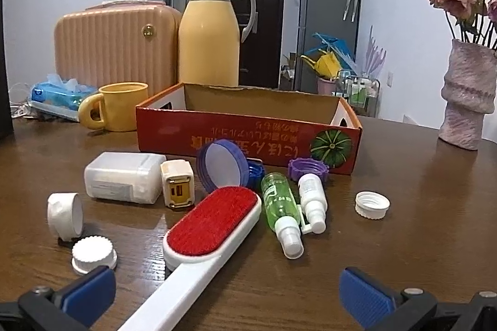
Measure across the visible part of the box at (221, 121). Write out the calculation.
Physical size ≈ 32.3 cm
Endpoints: (136, 112), (360, 137)
Size in the image = √((360 − 136)² + (137 − 112)²) = 225 px
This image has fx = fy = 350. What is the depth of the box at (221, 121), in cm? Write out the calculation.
Distance from the camera = focal length × physical size ÷ size in the image = 350 × 32.3 ÷ 225 = 50.2 cm
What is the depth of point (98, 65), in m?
0.72
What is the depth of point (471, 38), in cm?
56.8
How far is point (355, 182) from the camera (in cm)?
45.7
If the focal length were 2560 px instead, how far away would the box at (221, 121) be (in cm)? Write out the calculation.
Distance from the camera = focal length × physical size ÷ size in the image = 2560 × 32.3 ÷ 225 = 367.5 cm
